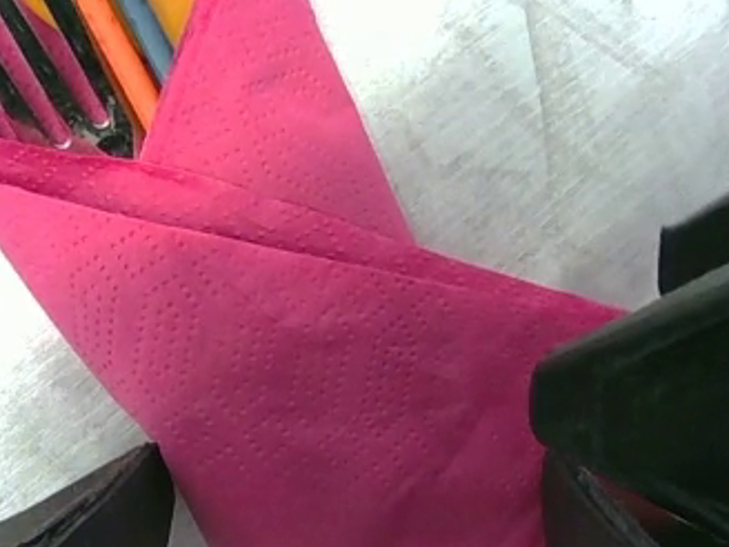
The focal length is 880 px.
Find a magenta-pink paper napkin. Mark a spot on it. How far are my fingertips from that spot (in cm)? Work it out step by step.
Where the fingertips would meet: at (357, 462), depth ≈ 14.9 cm
Magenta-pink paper napkin: at (325, 374), depth ≈ 14.4 cm
Forward = object depth - fingertip depth = 14.4 - 14.9 = -0.5 cm
Right of the fingertips ≈ -0.5 cm
Down from the fingertips ≈ -1.5 cm
Straight-line distance = √(forward² + right² + down²) = √((-0.5)² + (-0.5)² + (-1.5)²) = 1.7 cm
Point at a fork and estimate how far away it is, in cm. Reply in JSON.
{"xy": [112, 134], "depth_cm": 14.0}
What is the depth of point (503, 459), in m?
0.155
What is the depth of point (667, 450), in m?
0.106
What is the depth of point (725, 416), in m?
0.098
